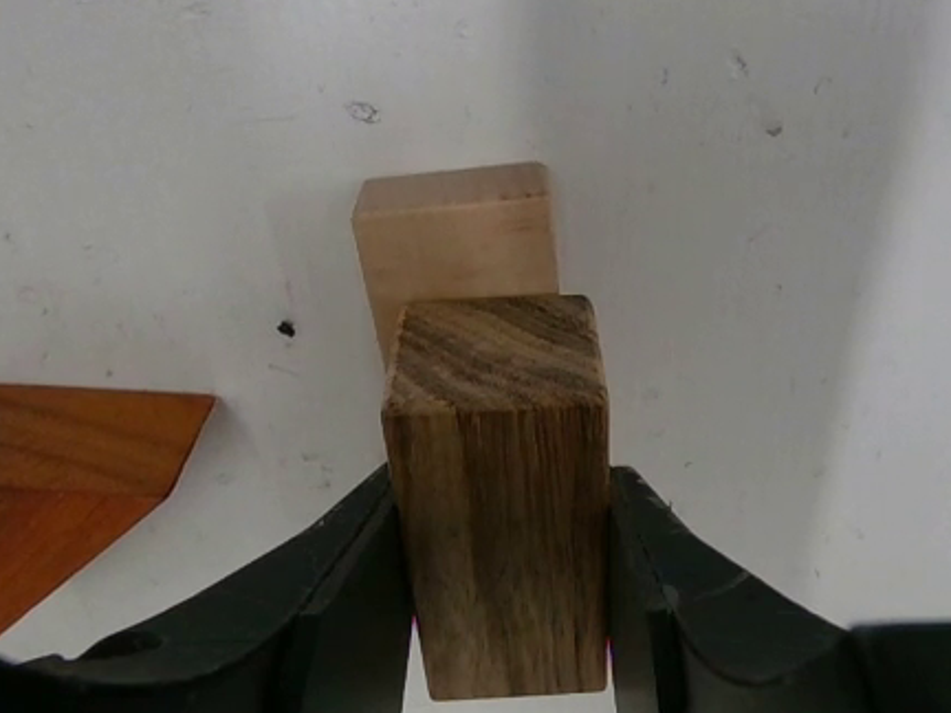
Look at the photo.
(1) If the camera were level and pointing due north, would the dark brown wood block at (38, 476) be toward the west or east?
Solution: West.
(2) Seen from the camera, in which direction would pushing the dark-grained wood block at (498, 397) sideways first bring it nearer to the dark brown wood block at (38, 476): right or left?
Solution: Left.
